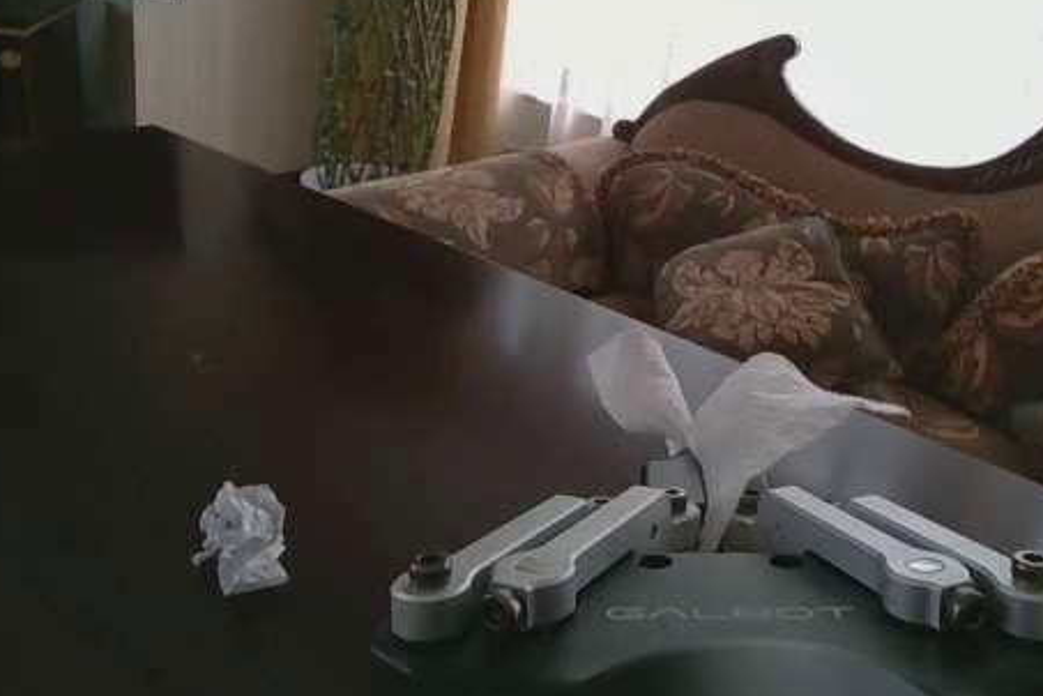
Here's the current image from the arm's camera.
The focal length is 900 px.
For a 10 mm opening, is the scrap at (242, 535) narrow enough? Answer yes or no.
no
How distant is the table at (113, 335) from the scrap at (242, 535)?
The actual distance between the scrap at (242, 535) and the table at (113, 335) is close to 217 mm.
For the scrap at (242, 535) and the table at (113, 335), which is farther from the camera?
Between the scrap at (242, 535) and the table at (113, 335), the object deeper in the scene is the table.
